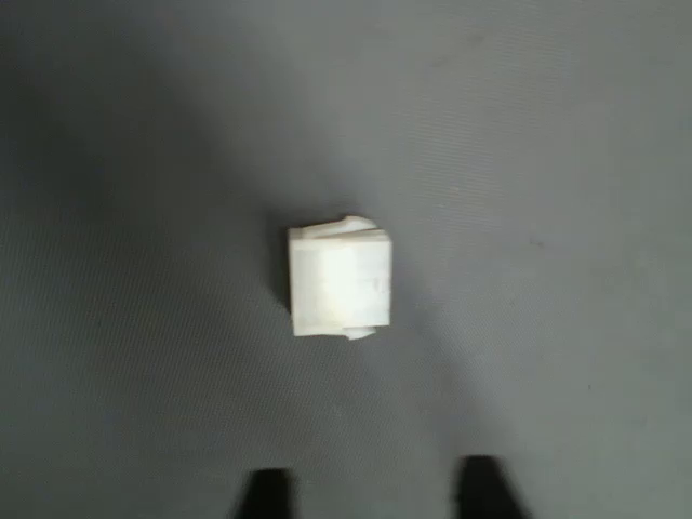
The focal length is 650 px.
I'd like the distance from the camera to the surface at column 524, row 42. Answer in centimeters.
I'd estimate 16.1 centimeters.
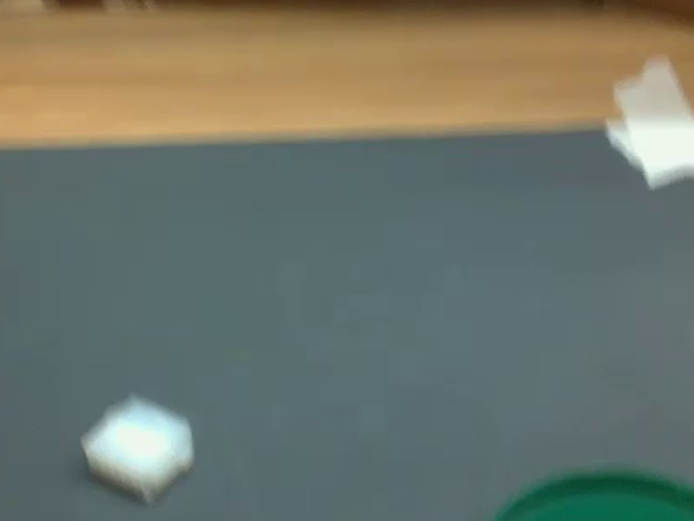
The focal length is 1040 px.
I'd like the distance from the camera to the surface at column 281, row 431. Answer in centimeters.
I'd estimate 34.0 centimeters.
